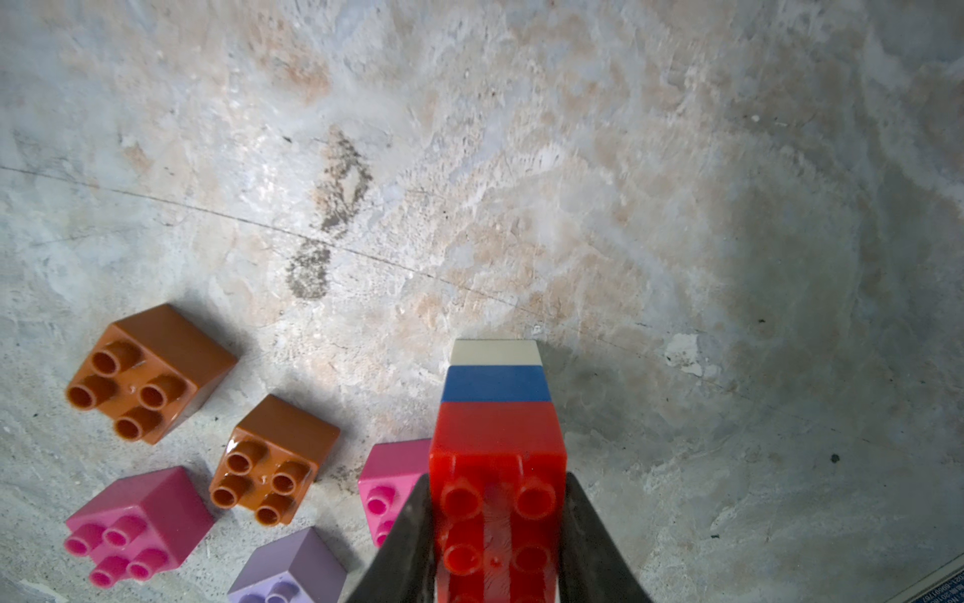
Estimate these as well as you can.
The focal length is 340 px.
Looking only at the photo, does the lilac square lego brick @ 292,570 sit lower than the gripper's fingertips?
yes
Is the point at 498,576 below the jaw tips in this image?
yes
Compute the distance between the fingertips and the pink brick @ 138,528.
about 14.3 centimetres
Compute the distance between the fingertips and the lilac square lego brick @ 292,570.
about 10.9 centimetres
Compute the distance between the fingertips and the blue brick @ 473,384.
about 2.8 centimetres
